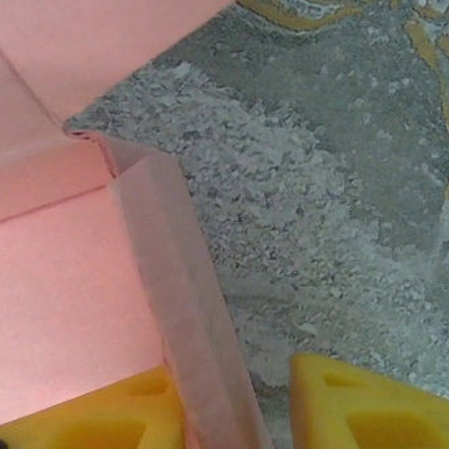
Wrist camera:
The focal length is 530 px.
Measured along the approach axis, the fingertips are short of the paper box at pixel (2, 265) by 2.1 cm.
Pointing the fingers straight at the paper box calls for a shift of 5.0 cm left and 1.0 cm up.
